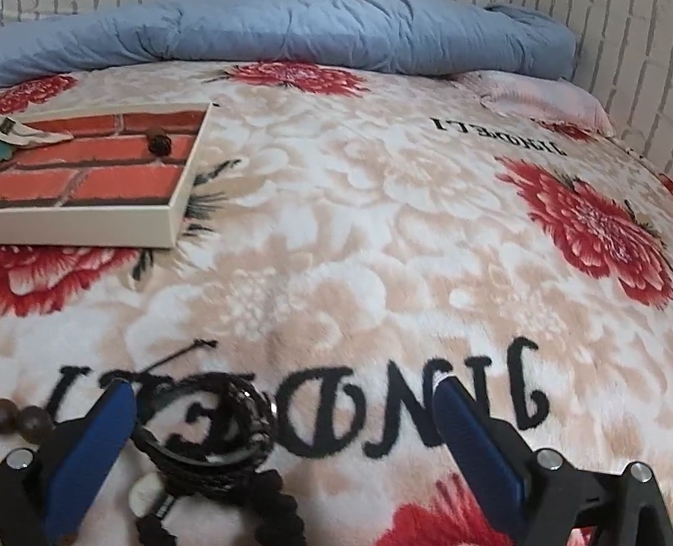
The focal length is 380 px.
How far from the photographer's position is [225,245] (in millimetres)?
259

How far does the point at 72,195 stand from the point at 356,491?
32.2 cm

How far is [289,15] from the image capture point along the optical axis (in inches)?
27.62

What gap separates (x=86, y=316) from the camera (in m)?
0.191

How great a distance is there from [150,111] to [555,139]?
710 millimetres

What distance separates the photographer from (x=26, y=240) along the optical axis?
21.6 centimetres

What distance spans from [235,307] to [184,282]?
0.133 feet

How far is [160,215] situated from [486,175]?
35.4cm

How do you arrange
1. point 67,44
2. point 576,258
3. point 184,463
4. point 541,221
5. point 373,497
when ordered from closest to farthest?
point 184,463, point 373,497, point 576,258, point 541,221, point 67,44

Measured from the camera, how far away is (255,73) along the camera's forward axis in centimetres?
63.5

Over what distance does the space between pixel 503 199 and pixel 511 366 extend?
225mm

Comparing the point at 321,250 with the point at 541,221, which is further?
the point at 541,221

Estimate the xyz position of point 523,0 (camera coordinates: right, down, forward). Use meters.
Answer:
(0.689, -0.921, 0.936)

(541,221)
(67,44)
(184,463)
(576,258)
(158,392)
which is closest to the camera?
(184,463)

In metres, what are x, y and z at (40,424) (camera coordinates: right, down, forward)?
(-0.132, 0.071, 0.124)

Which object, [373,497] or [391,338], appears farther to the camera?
[391,338]

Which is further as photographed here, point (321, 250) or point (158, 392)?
point (321, 250)

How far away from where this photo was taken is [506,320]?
237 millimetres

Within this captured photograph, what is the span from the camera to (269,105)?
0.474 m

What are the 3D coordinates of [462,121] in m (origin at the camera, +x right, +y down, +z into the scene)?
(0.213, -0.244, 0.565)

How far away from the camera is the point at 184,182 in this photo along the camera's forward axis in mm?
261

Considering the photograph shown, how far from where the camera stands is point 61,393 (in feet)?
0.492

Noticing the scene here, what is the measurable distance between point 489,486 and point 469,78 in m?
0.899
